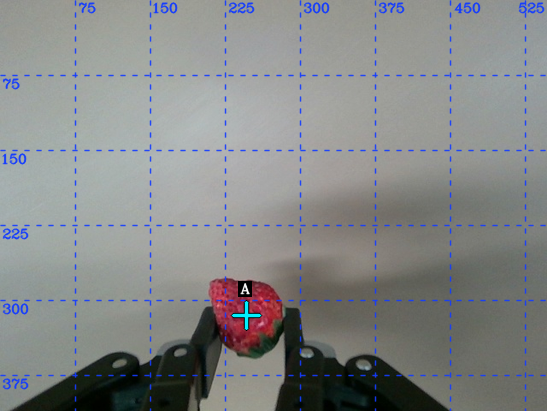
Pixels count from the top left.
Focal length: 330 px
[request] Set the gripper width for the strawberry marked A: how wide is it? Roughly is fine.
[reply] roughly 3 centimeters
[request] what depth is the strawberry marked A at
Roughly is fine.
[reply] roughly 13 centimeters
